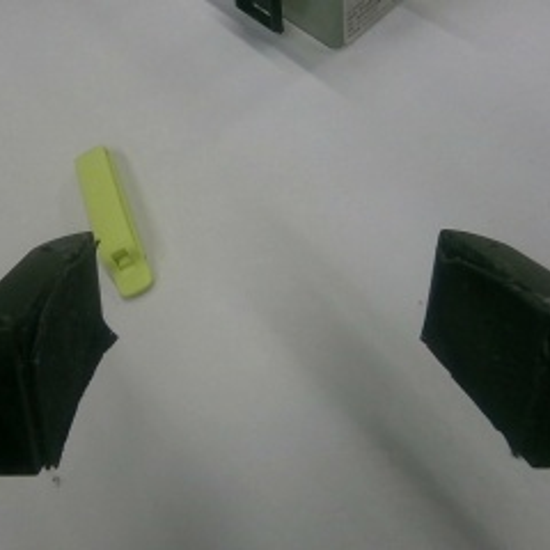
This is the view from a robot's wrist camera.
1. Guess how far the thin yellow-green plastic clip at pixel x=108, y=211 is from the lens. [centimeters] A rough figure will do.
Depth: 18 centimeters.
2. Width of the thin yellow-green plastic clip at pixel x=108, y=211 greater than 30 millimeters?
no
